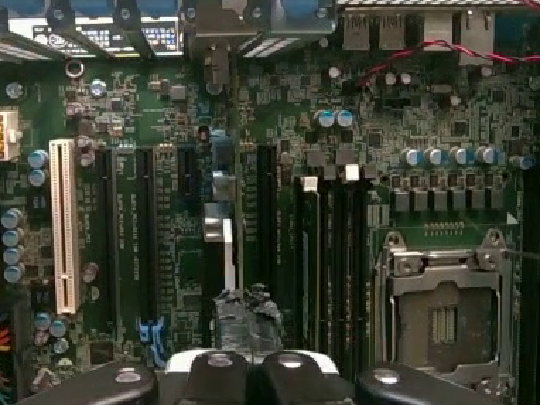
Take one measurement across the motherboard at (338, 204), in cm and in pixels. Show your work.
Actual span ~ 27.5 cm
Edge pixels: (2, 204), (526, 204)
Span in the image = 526 - 2 = 524 px
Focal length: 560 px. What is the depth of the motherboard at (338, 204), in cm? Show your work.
Depth = focal length * actual span / span in the image = 560 * 27.5 / 524 = 29.4 cm
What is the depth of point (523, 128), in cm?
29.4
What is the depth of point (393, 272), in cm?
29.1
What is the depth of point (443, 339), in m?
0.298
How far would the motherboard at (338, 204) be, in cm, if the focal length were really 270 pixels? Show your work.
Depth = focal length * actual span / span in the image = 270 * 27.5 / 524 = 14.2 cm
